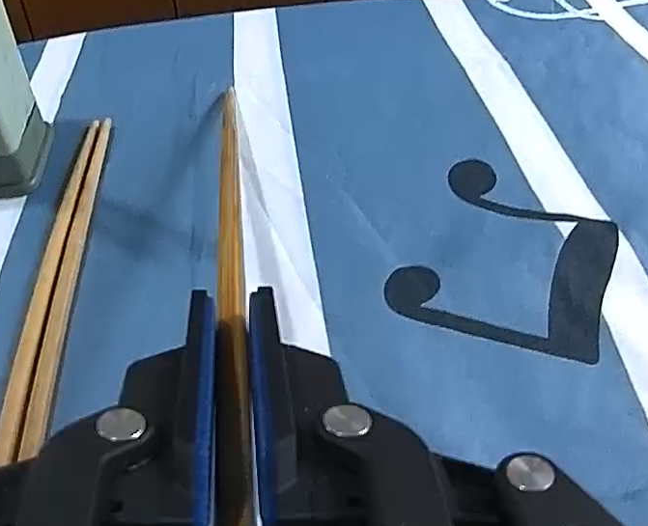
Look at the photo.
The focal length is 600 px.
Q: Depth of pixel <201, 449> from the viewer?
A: It's about 8.1 centimeters away.
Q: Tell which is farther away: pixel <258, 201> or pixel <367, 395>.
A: Pixel <258, 201> is the more distant one.
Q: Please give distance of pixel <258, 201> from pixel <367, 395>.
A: The distance is about 10.2 centimeters.
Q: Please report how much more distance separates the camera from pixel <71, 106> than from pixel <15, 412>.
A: The gap is 12.6 centimeters.
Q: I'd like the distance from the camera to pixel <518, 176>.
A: Approximately 26.0 centimeters.
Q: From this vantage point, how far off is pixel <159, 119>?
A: Roughly 29.5 centimeters from the viewpoint.
